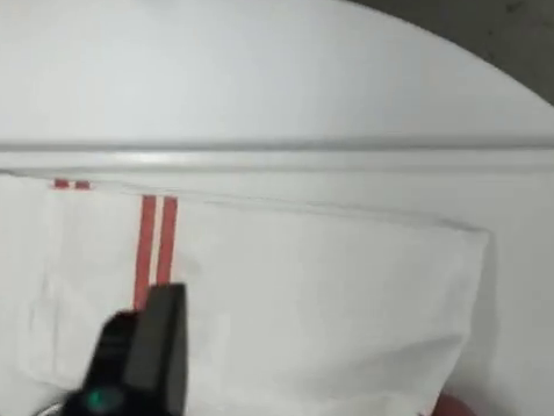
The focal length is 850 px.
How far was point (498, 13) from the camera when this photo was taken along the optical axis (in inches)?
51.57

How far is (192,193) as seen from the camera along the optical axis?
589mm

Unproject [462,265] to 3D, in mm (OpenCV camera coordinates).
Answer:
(128, 40, 593)

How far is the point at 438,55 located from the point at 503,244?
5.42 inches

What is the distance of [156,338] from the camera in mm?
134

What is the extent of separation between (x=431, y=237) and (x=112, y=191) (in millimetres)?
223

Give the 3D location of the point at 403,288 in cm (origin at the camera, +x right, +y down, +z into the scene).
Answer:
(8.8, 5.6, 59.5)

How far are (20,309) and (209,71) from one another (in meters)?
0.214

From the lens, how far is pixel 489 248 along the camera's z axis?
0.594 meters

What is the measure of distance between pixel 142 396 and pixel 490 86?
499 mm

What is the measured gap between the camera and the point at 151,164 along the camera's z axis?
0.573 meters

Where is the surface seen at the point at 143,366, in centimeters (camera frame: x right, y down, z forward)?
(-2.0, 2.4, 12.6)

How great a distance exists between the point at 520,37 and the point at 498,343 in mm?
826

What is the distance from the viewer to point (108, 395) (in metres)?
0.113

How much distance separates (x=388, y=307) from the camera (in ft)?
1.958

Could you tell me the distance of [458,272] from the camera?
59.4 cm

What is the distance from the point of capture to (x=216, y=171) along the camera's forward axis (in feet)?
1.925

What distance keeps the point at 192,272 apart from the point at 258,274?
46mm
